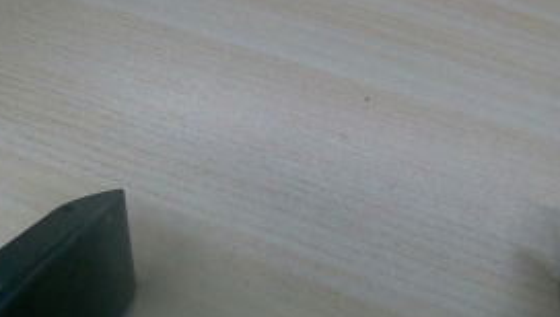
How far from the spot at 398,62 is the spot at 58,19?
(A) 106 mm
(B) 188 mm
A
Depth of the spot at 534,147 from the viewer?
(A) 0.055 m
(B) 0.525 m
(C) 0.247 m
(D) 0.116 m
D
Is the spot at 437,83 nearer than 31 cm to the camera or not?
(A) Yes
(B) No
A
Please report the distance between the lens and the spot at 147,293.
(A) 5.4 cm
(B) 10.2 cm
B
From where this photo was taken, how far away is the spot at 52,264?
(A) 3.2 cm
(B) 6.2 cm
B
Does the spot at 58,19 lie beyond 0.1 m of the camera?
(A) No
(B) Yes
B
